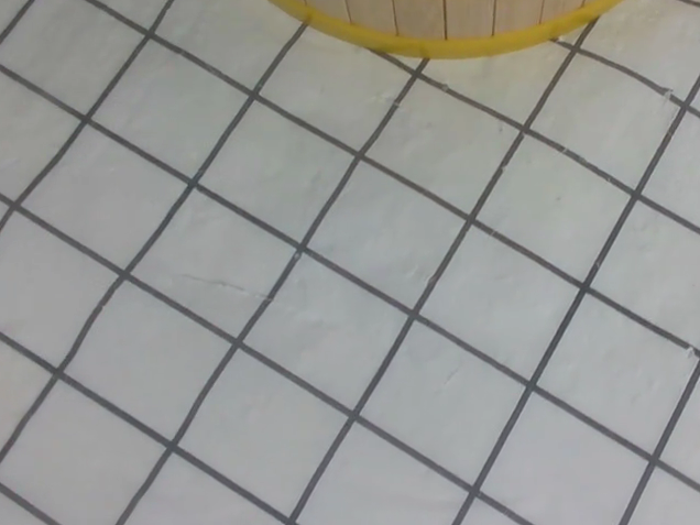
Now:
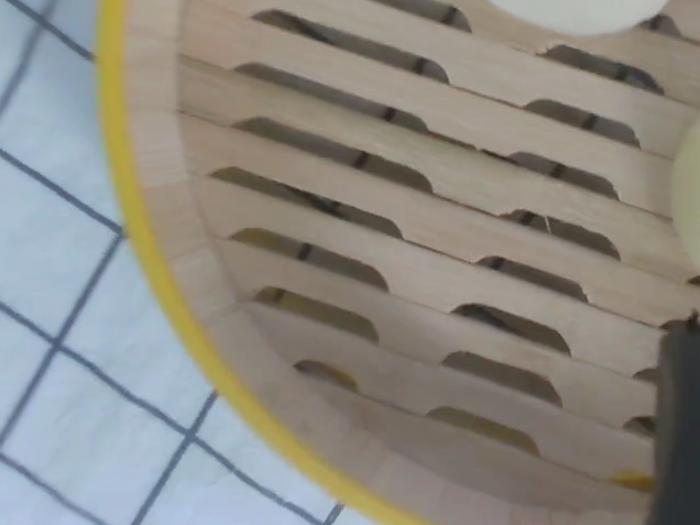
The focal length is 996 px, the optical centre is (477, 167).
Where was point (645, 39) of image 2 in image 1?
out of view
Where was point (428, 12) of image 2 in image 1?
out of view
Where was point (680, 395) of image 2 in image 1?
on the gripper
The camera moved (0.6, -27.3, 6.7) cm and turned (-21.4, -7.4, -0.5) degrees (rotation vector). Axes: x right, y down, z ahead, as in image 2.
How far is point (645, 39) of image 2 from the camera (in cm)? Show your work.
Match in image 1: out of view, so can't triangulate
Estimated depth: about 24.4 cm
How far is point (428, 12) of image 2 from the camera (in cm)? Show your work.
Match in image 1: out of view, so can't triangulate
Estimated depth: about 25.0 cm
